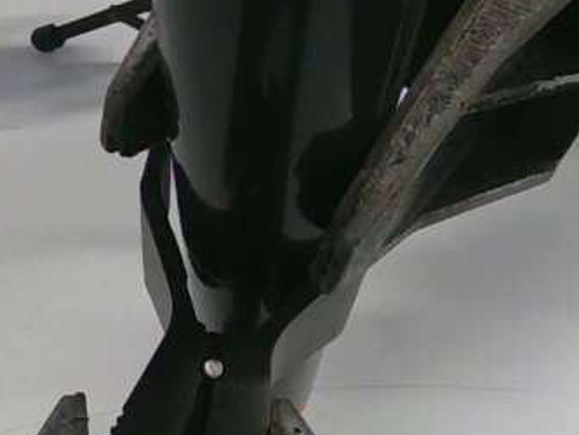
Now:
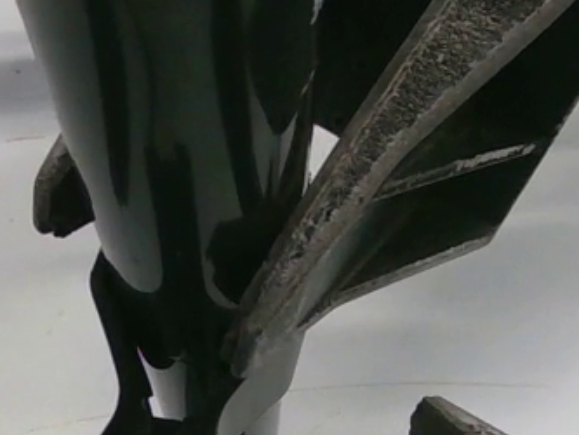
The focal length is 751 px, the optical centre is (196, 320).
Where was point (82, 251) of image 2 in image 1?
[61, 246]
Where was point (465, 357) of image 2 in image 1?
[451, 361]
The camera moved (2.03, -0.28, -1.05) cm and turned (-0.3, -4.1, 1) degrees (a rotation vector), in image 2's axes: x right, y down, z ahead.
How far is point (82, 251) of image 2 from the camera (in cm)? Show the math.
Same point in image 1: (61, 246)
Lens distortion: small
Without the rotation = (61, 246) rotated by (0.3, 4.1, -1) degrees = (115, 245)
Disparity in x = 115 - 82 = 33 px
Pixels from centre = 115 - 196 = -81 px
Depth = (focal length · move right - pixels from centre · move ahead) / disparity = (751 · 2.03 - (-81) · (-1.05)) / 33 = (1524.53 - 85.05) / 33 = 1439.48 / 33 = 43.6 cm
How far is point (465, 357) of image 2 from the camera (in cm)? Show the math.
Same point in image 1: (451, 361)
Lens distortion: small
Without the rotation = (451, 361) rotated by (0.3, 4.1, -1) degrees = (513, 353)
Disparity in x = 513 - 465 = 48 px
Pixels from centre = 513 - 196 = 317 px
Depth = (focal length · move right - pixels from centre · move ahead) / disparity = (751 · 2.03 - 317 · (-1.05)) / 48 = (1524.53 - (-332.85)) / 48 = 1857.38 / 48 = 38.7 cm
